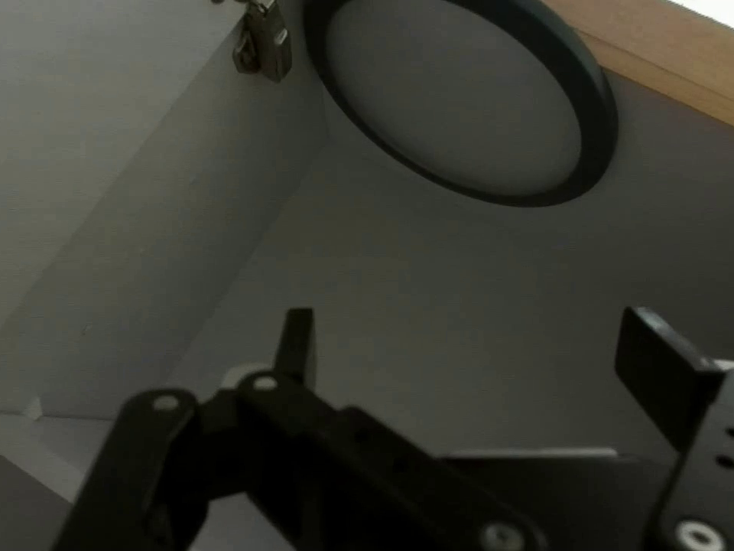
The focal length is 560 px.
Operator: Please report the distance between the lens and the spot at pixel x=429, y=313.
Options: 159 millimetres | 1050 millimetres | 560 millimetres | 299 millimetres
Robot: 560 millimetres
Operator: Which object, the spot at pixel x=538, y=438 or the spot at pixel x=116, y=524, has more distance to the camera?
Options: the spot at pixel x=538, y=438 | the spot at pixel x=116, y=524
Robot: the spot at pixel x=538, y=438
Operator: Compared with the spot at pixel x=486, y=528, is the spot at pixel x=491, y=70 closer to the camera?
Options: No | Yes
Robot: No
Operator: Give the depth of the spot at pixel x=89, y=37 relative to the camera.
Options: 265 millimetres | 389 millimetres
Robot: 265 millimetres
Operator: The spot at pixel x=40, y=370 — depth?
Options: 104 millimetres | 351 millimetres | 191 millimetres
Robot: 351 millimetres
Operator: Kindly provide the distance between the spot at pixel x=429, y=313 and the spot at pixel x=40, y=370.
Options: 507 millimetres | 340 millimetres | 153 millimetres | 228 millimetres
Robot: 340 millimetres
